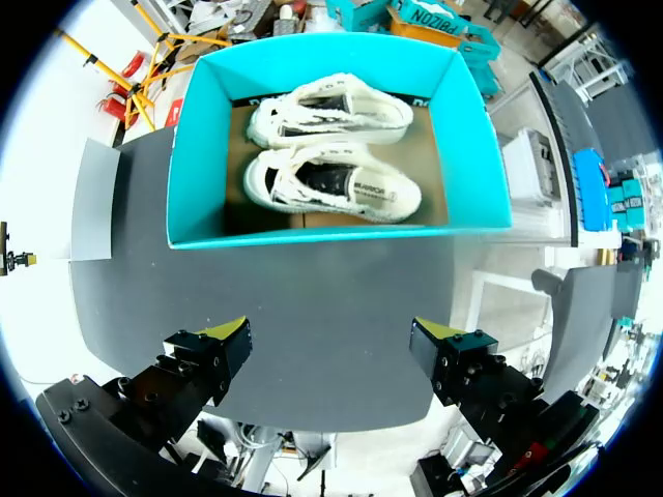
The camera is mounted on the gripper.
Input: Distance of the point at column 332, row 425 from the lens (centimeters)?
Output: ~35.6 cm
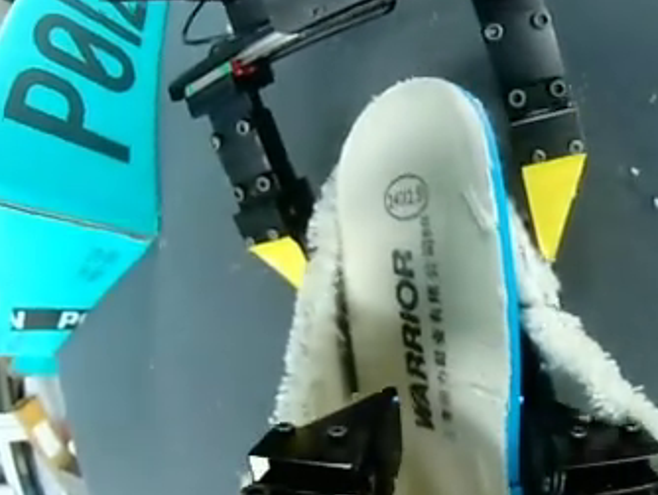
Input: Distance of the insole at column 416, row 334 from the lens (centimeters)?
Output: ~10.8 cm
